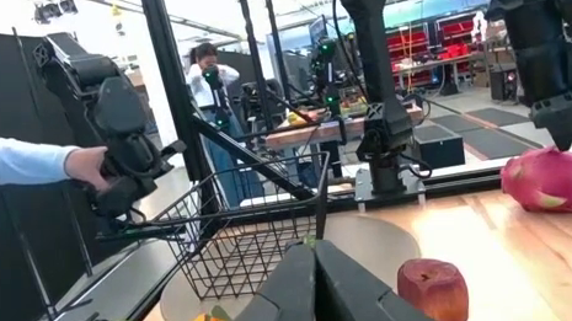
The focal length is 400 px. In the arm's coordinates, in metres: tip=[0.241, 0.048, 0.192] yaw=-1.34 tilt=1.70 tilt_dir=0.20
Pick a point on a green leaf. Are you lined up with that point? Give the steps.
Green leaf: at (218, 311)
Going straight down, the gripper lands: below the image
Offset right in the image ≈ -0.108 m
Offset up in the image ≈ 0.284 m
Image right, in the arm's axes = (cos(yaw), sin(yaw)) = (cos(-1.34), sin(-1.34)) = (0.229, -0.973)
Image up, in the arm's axes = (-sin(yaw), cos(yaw)) = (0.973, 0.229)
Move = offset right * image right + offset up * image up = -0.108 * (0.229, -0.973) + 0.284 * (0.973, 0.229) = (0.252, 0.170) m
New position = tip + move = (0.241, 0.048) + (0.252, 0.170) = (0.493, 0.218) m
Length of the move = sqrt(0.252^2 + 0.170^2) = 0.304 m
Lined up (within 0.02 m)? 0.304 >= 0.02, so no
